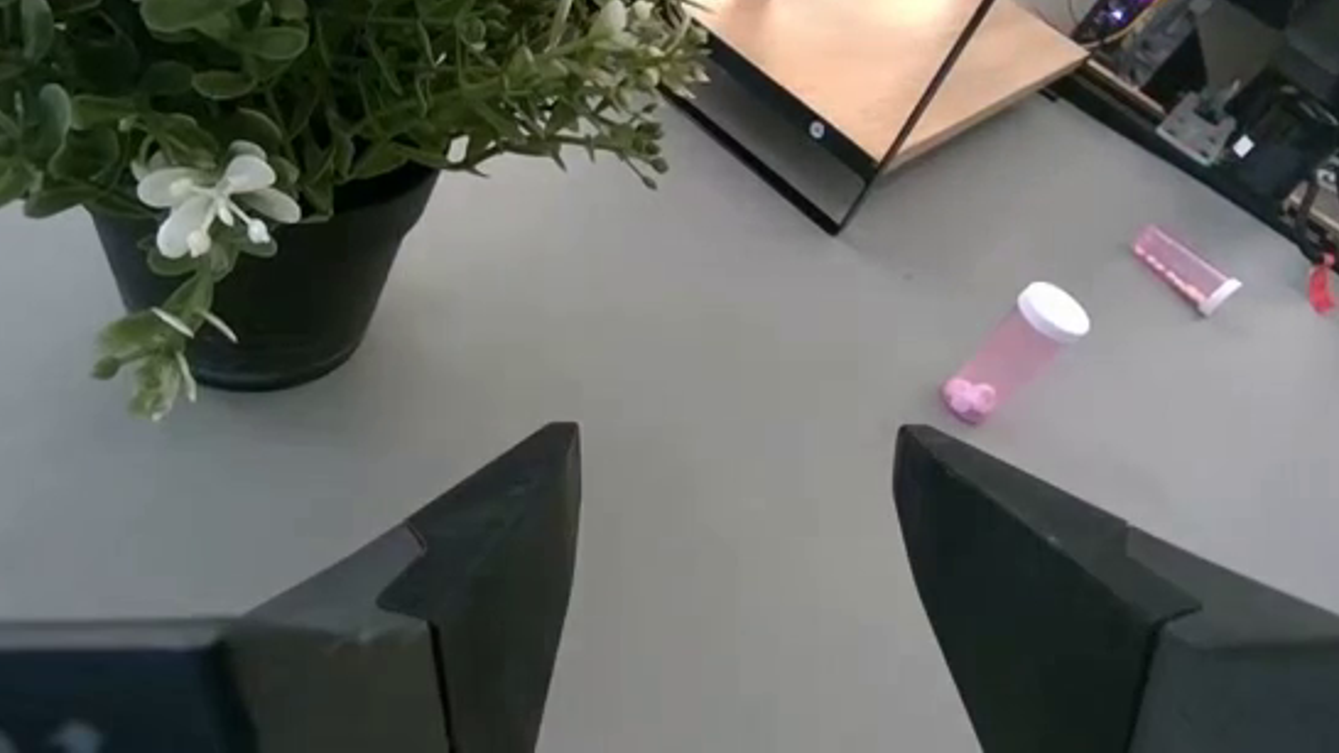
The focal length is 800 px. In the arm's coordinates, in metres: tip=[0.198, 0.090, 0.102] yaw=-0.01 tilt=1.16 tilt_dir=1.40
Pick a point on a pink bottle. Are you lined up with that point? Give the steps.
Pink bottle: pixel (1045, 322)
Spot straight below the gripper: (531, 746)
Error right in the image: about 0.162 m
Error up in the image: about 0.144 m
Image right, in the arm's axes = (cos(yaw), sin(yaw)) = (cos(-0.01), sin(-0.01)) = (1.000, -0.010)
Image up, in the arm's axes = (-sin(yaw), cos(yaw)) = (0.010, 1.000)
Move = error right * image right + error up * image up = 0.162 * (1.000, -0.010) + 0.144 * (0.010, 1.000) = (0.163, 0.142) m
Target = tip + move = (0.198, 0.090) + (0.163, 0.142) = (0.361, 0.232) m
Length of the move = sqrt(0.163^2 + 0.142^2) = 0.216 m
Lined up (within 0.02 m)? 0.216 >= 0.02, so no
